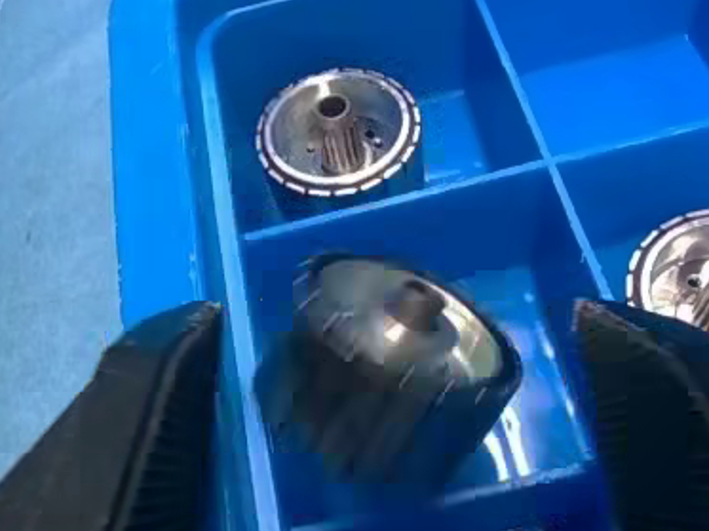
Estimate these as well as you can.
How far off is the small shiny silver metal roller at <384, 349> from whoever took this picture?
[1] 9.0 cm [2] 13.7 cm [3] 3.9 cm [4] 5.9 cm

1

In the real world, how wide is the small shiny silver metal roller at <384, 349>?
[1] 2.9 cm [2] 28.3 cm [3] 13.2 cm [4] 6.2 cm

1

